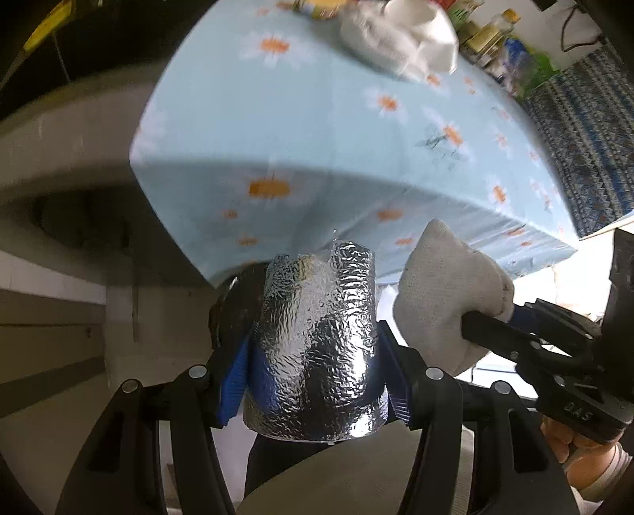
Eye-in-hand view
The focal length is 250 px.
Grasp planning: width of the foil pack at <316, 380> (centimetres)? 5 cm
What distance is the foil pack at <316, 380> from the camera at (centimetres)? 8 cm
